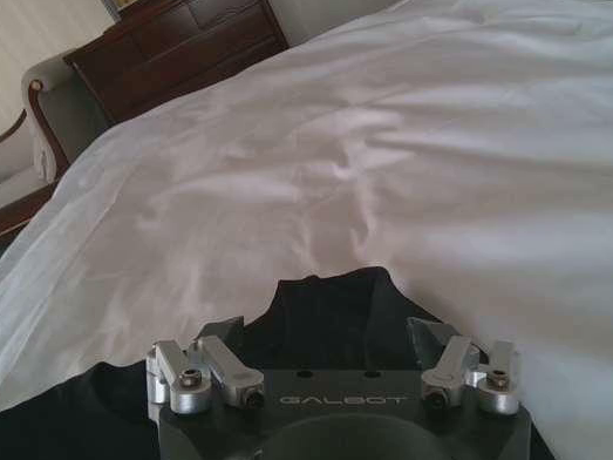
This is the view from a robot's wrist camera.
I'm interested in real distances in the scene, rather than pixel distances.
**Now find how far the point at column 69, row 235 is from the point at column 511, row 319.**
Approx. 64.4 centimeters.

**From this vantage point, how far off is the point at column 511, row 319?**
Approx. 25.9 centimeters.

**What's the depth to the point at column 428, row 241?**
Approx. 33.6 centimeters.

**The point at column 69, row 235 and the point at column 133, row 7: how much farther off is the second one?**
Approx. 209.8 centimeters.

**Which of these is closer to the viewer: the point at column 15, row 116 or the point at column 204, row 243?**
The point at column 204, row 243.

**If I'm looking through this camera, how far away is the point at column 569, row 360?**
Approx. 22.8 centimeters.

